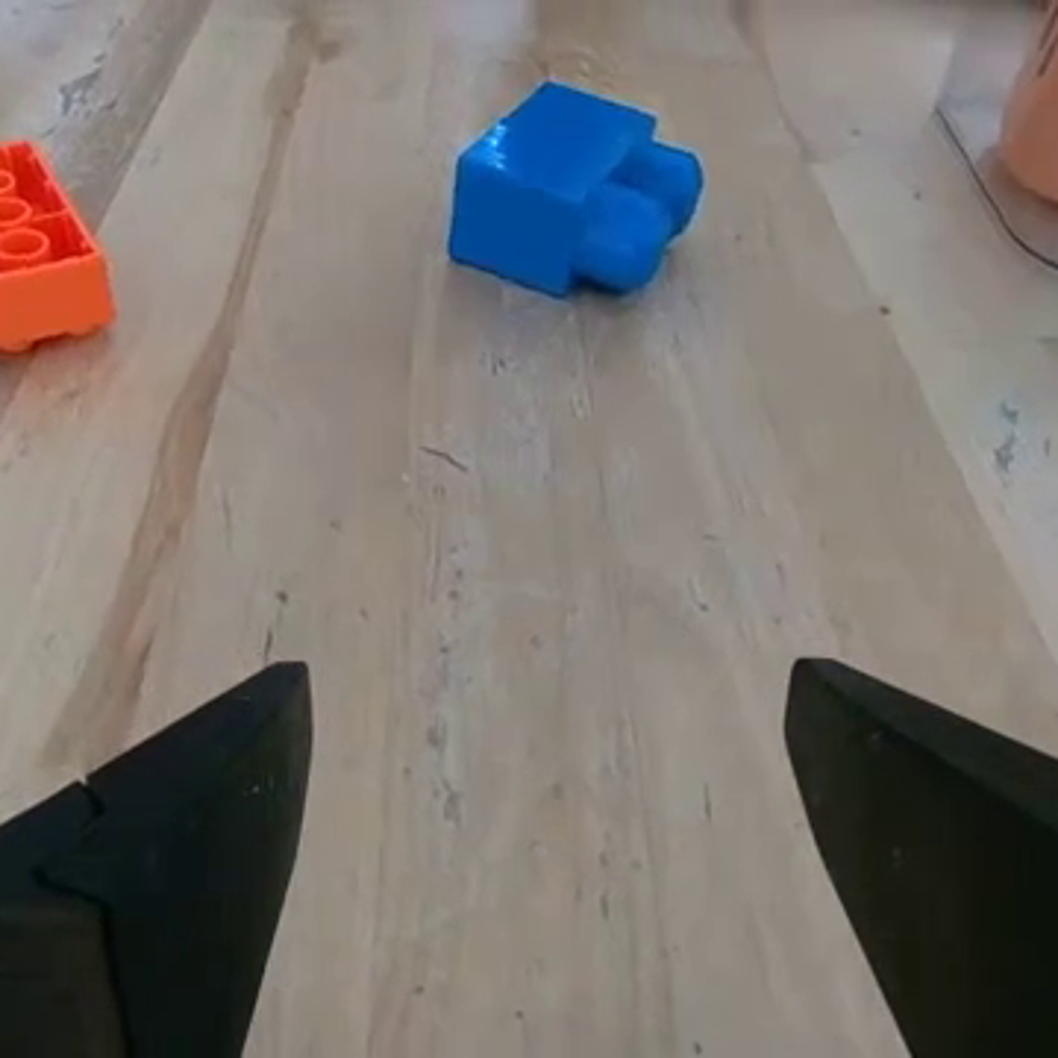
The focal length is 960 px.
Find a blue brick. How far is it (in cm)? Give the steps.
Pixel: (577, 192)
Opposite edges: (460, 156), (679, 232)
Size in pixels = sqrt((679 - 460)^2 + (232 - 156)^2) = 232 px
Real size: about 6.6 cm
Distance = focal length * real size / size in pixels = 960 * 6.6 / 232 = 27.3 cm
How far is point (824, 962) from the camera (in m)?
0.15
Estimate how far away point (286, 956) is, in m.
0.15
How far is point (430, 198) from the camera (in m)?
0.31
